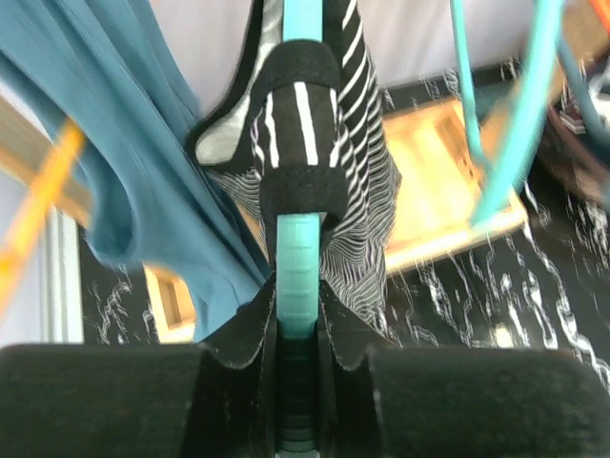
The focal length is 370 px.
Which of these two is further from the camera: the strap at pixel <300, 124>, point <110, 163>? point <110, 163>
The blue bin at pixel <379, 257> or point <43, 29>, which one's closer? This photo doesn't show any blue bin.
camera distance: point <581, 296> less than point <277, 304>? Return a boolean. false
